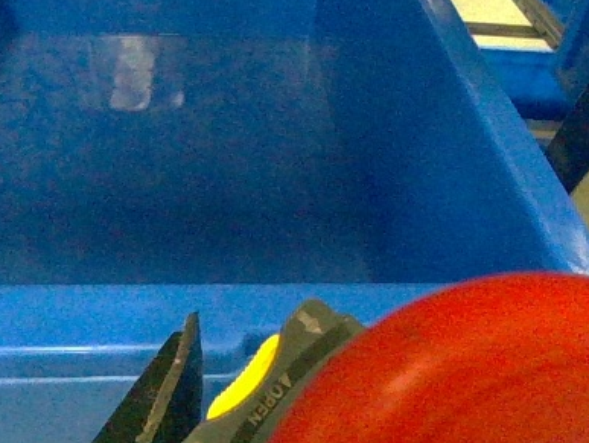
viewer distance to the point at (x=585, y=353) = 63 millimeters
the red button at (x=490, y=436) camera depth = 59 millimeters
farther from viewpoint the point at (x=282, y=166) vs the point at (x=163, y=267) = the point at (x=282, y=166)
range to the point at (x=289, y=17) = 603 millimeters
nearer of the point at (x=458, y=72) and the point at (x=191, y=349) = the point at (x=191, y=349)
